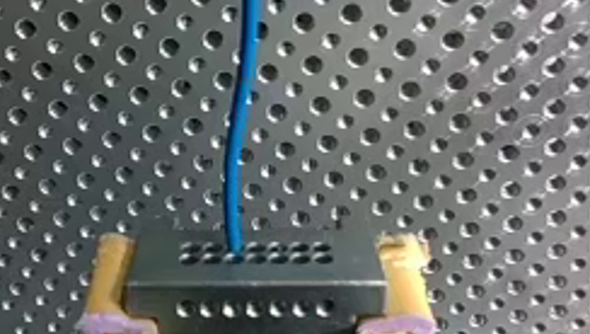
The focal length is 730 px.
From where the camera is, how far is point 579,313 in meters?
0.39

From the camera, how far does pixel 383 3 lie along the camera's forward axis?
0.30m

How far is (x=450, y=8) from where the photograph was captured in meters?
0.31

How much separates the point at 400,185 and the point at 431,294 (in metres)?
0.07

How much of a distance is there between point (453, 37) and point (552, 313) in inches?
6.53

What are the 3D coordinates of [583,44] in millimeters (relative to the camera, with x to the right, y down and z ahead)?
(121, -51, 314)

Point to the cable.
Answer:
(240, 124)

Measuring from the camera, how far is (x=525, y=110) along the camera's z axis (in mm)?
330

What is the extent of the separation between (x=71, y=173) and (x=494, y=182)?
203 mm

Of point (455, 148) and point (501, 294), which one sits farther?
point (501, 294)

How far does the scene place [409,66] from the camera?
32.0 cm

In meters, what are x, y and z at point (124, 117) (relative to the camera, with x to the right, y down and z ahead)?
(-0.080, -0.023, 0.337)

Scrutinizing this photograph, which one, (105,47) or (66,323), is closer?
(105,47)

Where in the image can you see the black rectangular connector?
(255, 286)

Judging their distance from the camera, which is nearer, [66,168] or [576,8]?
[576,8]

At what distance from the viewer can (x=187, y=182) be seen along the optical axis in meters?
0.36

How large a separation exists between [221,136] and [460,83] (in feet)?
0.37

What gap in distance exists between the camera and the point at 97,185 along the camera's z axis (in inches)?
13.92

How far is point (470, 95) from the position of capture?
327mm
